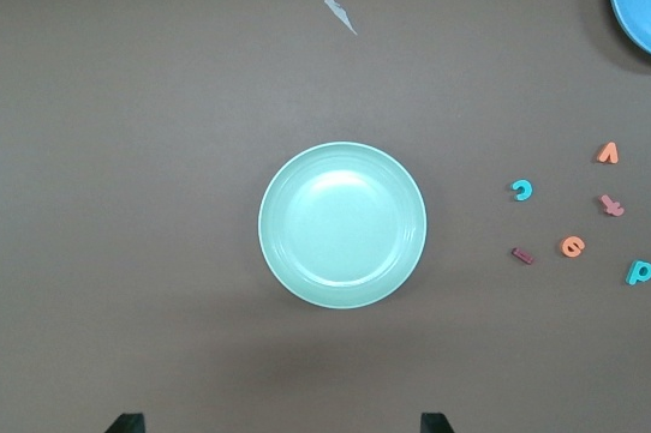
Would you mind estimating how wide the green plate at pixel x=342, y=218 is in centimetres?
19.7 cm
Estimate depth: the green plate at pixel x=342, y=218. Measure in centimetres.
56.5 cm
